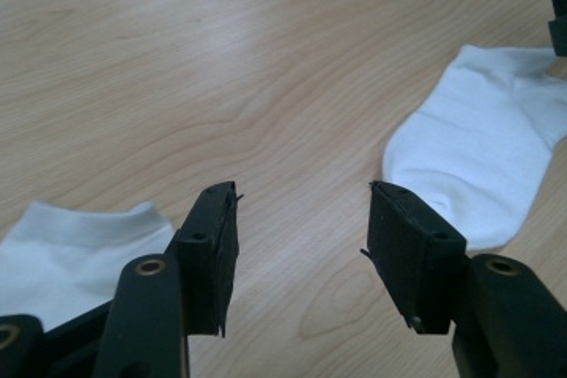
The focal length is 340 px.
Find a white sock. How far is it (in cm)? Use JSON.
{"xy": [468, 153], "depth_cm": 20.1}
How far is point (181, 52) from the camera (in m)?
0.238
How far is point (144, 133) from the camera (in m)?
0.201
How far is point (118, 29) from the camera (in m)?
0.247
